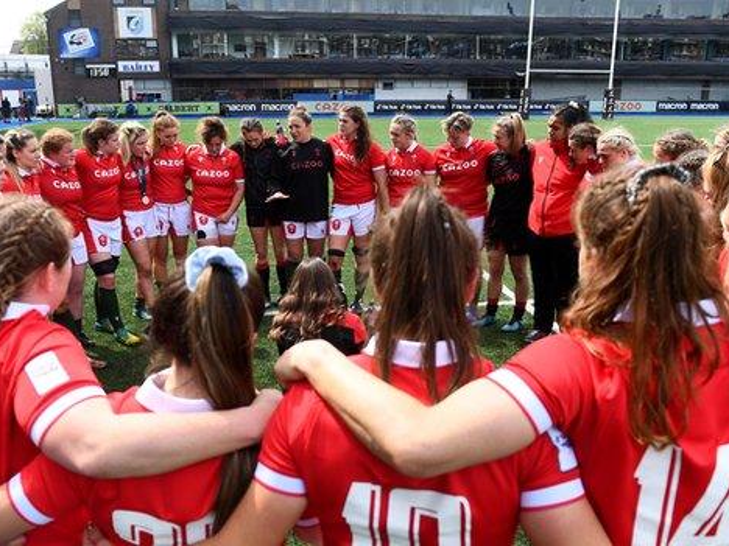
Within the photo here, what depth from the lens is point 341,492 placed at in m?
1.46

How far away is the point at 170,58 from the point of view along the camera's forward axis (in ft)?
165

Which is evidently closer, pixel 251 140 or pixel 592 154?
pixel 592 154

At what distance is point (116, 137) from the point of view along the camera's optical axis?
19.7 feet

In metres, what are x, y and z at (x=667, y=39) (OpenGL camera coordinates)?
(24.78, 19.15, -55.61)

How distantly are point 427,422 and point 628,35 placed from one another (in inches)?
2390

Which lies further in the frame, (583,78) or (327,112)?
(583,78)

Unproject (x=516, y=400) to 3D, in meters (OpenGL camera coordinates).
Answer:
(0.30, -0.25, -1.32)

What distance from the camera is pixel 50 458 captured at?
1423 millimetres

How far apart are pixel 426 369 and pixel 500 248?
5098 mm

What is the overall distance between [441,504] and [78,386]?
83 centimetres

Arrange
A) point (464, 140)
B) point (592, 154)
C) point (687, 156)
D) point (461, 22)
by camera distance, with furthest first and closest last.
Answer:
point (461, 22) → point (464, 140) → point (592, 154) → point (687, 156)

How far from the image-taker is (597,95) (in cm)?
5572

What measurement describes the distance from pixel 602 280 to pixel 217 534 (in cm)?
104

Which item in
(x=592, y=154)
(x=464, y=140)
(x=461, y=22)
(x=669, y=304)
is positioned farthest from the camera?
(x=461, y=22)

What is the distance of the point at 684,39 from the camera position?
56.0 meters

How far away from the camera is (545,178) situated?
18.4 ft

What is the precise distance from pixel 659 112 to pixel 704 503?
49391 millimetres

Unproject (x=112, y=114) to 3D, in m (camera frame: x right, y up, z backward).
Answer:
(-15.72, 9.93, -40.77)

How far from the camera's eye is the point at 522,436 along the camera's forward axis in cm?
131

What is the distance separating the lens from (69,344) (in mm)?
1542

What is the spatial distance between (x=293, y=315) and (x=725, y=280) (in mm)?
1939

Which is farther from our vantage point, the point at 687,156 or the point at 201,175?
the point at 201,175
